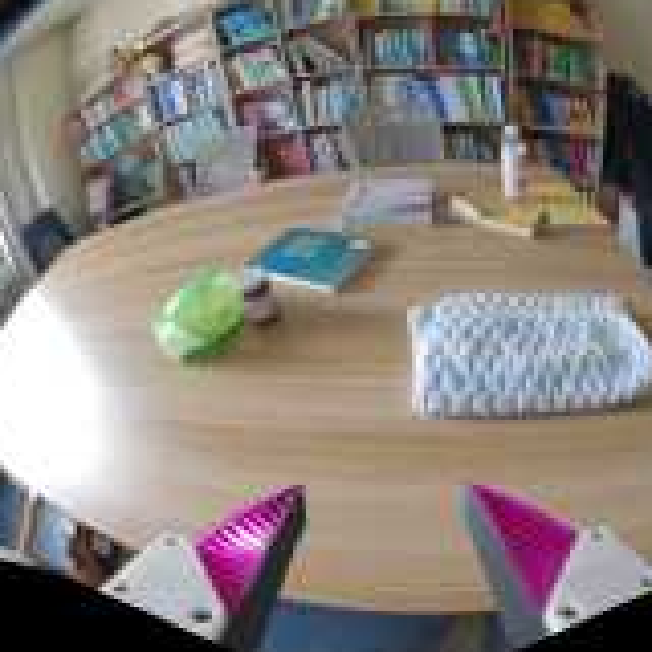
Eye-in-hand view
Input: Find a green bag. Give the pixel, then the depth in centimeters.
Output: (201, 315), 59.8 cm
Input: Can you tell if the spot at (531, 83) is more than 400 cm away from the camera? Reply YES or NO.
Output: NO
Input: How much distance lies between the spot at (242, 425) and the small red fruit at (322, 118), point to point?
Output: not found
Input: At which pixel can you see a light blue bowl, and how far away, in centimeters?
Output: can't see any light blue bowl
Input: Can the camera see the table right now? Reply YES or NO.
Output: YES
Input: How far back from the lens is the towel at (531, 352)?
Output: 40.1 cm
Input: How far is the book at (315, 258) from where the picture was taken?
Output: 71.3 cm
